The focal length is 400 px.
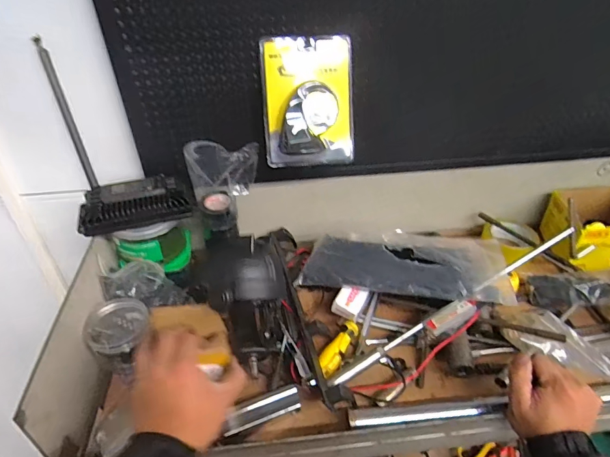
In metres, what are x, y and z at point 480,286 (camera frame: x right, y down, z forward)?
(0.266, 0.088, 0.613)

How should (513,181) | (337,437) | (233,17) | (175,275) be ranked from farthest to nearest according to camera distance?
(513,181) → (175,275) → (233,17) → (337,437)

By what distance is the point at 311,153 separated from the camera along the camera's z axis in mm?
607

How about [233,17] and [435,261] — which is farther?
[435,261]

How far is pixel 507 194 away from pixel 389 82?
34.9cm

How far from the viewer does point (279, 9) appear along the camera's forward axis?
570 millimetres

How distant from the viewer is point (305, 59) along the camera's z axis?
0.598m

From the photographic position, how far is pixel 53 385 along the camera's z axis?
467 millimetres

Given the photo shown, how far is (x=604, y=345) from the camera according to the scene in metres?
0.639

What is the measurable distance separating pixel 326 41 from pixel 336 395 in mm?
503

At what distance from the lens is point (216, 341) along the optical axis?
0.502 m

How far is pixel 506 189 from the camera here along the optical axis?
807 millimetres

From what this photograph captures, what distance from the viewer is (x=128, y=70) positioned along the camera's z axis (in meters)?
0.588

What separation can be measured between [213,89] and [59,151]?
0.311 m

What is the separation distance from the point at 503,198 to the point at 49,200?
865 millimetres

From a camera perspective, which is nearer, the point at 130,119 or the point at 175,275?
the point at 130,119

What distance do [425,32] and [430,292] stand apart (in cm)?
52.9

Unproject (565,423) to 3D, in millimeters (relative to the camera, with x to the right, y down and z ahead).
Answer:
(302, 226, 470)

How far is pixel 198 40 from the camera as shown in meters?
0.581

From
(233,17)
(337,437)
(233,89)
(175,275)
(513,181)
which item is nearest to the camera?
(337,437)

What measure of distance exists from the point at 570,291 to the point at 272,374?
1.641 ft

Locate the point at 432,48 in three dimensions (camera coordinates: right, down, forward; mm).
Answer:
(258, -364, 816)
